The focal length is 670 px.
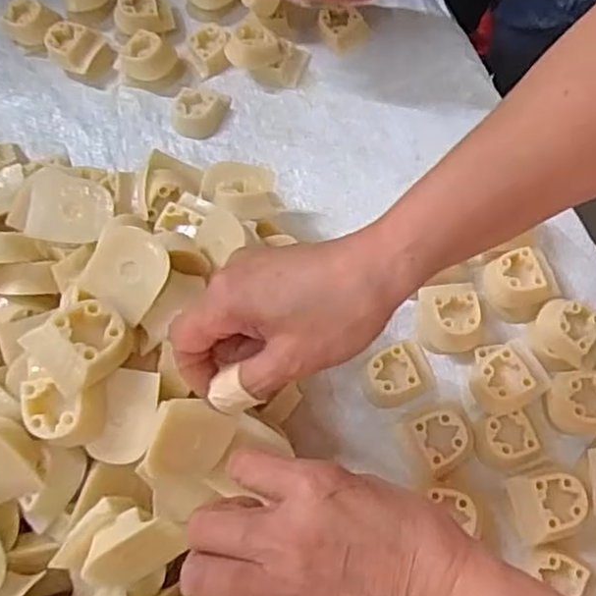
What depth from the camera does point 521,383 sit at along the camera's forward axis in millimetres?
406

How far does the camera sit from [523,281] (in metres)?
0.424

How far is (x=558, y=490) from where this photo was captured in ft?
1.262

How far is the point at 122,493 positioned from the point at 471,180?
23.4 centimetres

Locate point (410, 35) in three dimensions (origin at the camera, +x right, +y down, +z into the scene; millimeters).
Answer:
(94, -218, 539)

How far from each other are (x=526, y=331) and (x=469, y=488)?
0.111 metres

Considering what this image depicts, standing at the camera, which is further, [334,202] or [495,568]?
[334,202]

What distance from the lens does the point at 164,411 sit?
331 millimetres

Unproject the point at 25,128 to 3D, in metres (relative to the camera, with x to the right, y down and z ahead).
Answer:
(-0.217, -0.138, 0.562)

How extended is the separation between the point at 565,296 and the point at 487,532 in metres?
0.162

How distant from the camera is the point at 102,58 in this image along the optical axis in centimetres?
57.4

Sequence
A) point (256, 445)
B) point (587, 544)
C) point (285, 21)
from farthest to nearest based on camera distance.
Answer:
point (285, 21), point (587, 544), point (256, 445)

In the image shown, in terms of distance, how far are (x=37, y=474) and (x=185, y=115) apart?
0.284 metres

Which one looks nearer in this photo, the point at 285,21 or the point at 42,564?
the point at 42,564

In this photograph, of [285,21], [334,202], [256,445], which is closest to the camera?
[256,445]

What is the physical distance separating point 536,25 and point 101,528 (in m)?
0.533

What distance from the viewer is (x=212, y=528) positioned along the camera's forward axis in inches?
11.38

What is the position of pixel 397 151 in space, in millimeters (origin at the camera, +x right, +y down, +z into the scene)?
(78, -114, 511)

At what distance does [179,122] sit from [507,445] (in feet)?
1.107

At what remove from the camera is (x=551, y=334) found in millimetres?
422

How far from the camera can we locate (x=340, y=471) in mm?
293

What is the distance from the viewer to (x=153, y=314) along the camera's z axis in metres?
0.366

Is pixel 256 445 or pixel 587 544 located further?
pixel 587 544
